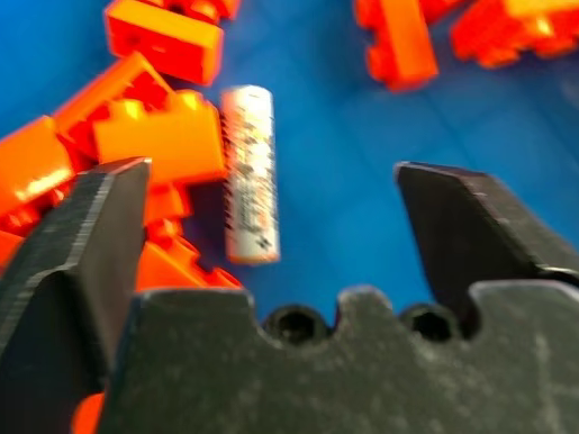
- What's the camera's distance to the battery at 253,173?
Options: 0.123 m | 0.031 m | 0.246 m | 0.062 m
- 0.123 m
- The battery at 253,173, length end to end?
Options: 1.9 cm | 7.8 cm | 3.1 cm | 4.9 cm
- 4.9 cm
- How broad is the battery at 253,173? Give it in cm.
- 1.3 cm.
